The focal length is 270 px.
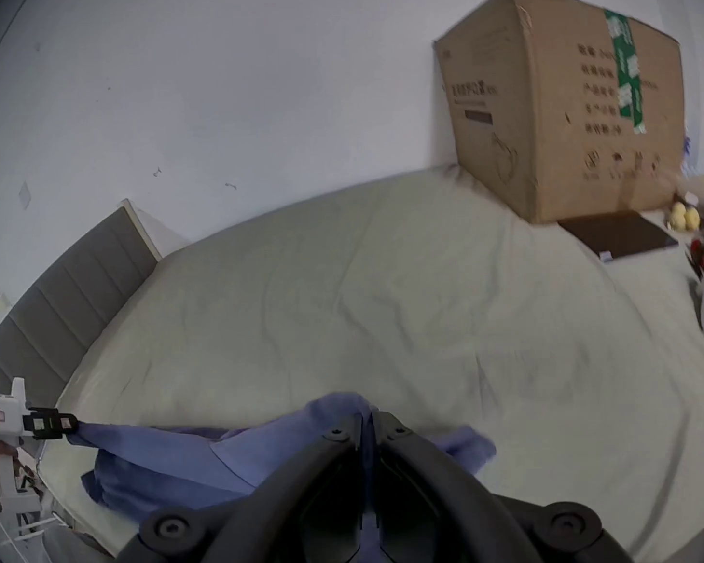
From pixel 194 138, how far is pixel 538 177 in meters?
1.203

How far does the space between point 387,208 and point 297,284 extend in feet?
1.141

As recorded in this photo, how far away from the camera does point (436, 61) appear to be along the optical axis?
76.1cm

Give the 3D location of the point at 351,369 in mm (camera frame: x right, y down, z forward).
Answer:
(-2, 114, 346)

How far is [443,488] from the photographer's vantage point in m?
0.053

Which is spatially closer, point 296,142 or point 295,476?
point 295,476

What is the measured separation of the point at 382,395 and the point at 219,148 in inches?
43.89

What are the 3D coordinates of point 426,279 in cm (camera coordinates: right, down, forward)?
(12.5, -0.5, 44.7)

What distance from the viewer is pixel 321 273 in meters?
0.559

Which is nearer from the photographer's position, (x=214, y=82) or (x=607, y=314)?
(x=607, y=314)

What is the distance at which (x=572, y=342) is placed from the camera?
0.263m

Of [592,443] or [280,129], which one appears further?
[280,129]

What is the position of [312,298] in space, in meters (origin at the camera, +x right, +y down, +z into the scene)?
(-0.071, 0.031, 0.497)

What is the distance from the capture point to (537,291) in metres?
0.348

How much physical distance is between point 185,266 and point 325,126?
74.3cm

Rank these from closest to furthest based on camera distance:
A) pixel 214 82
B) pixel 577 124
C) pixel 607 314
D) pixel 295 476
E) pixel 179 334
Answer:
pixel 295 476 < pixel 607 314 < pixel 577 124 < pixel 179 334 < pixel 214 82

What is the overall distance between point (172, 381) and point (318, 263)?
1.282 feet

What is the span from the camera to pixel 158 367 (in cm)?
48.0

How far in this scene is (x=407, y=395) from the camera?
29.1cm

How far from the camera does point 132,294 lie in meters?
1.004

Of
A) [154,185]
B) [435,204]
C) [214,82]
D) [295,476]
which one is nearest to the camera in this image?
[295,476]

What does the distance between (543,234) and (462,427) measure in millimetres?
424

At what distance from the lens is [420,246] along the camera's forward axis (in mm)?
533
